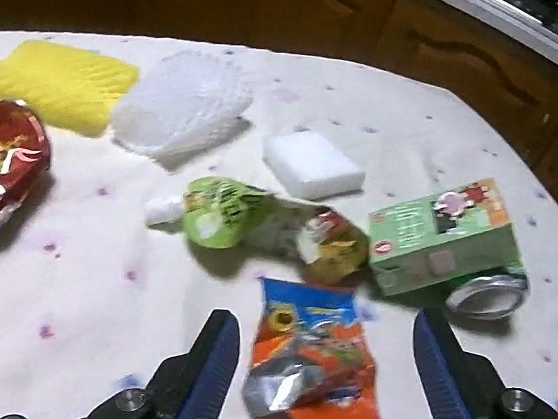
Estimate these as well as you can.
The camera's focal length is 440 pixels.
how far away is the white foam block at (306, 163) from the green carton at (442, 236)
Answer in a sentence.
The Euclidean distance from the green carton at (442, 236) to the white foam block at (306, 163) measures 12.3 centimeters.
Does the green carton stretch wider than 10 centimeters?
no
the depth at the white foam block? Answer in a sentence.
In this image, the depth of the white foam block is roughly 31.8 centimeters.
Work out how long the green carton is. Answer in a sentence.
The physical length of the green carton comes to roughly 8.4 centimeters.
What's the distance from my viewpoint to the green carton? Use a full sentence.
The distance from the camera to the green carton comes out to 23.8 centimeters.
